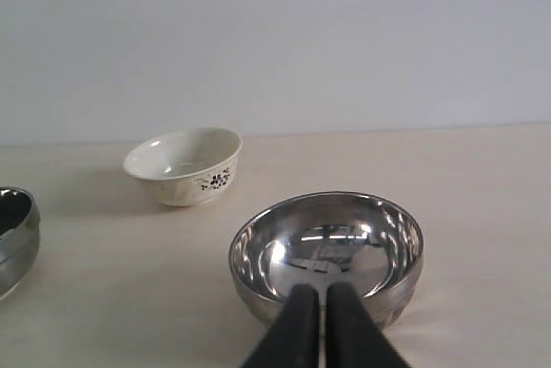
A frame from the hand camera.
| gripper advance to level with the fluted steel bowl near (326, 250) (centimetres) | 25.9 |
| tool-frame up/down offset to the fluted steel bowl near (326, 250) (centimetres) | down by 11.9 |
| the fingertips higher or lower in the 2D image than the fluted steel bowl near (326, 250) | lower |
